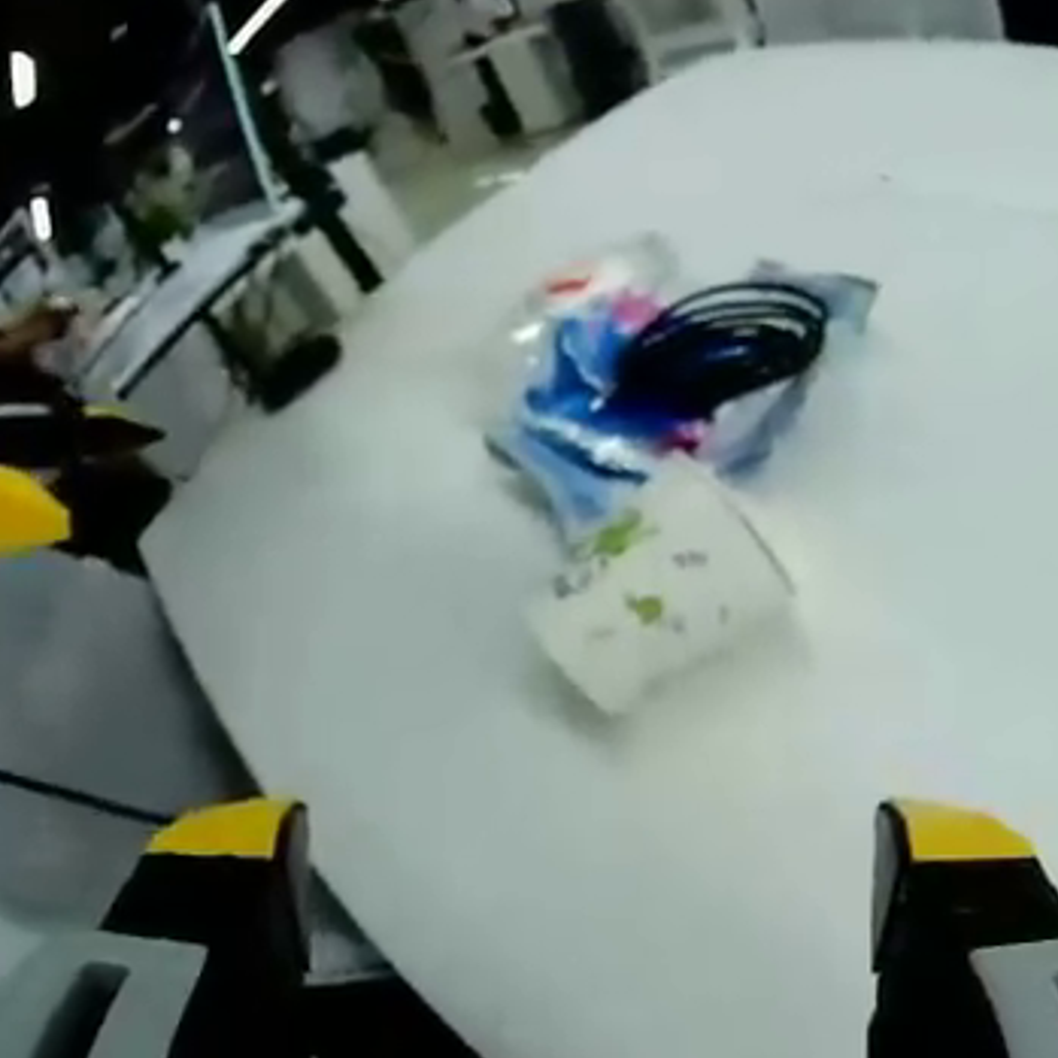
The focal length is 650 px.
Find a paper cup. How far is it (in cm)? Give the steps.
Location: (677, 577)
Edge pixels: (560, 664), (745, 522)
Size in the image = sqrt((745 - 560)^2 + (664 - 522)^2) = 233 px
Real size ≈ 7.8 cm
Depth = focal length * real size / size in the image = 650 * 7.8 / 233 = 21.8 cm
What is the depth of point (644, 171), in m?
0.609
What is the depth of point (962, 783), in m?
0.173
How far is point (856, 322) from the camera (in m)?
0.306
